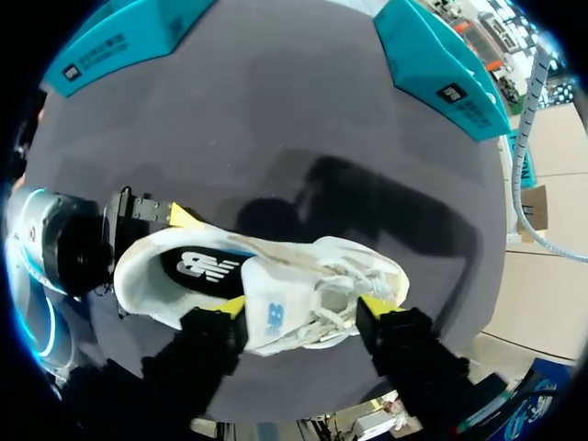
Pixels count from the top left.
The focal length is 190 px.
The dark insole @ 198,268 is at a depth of 0.16 m.
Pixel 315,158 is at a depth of 0.23 m.
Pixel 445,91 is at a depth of 0.23 m.
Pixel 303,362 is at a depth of 0.23 m.
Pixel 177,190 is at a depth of 0.18 m.
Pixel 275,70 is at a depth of 0.21 m.
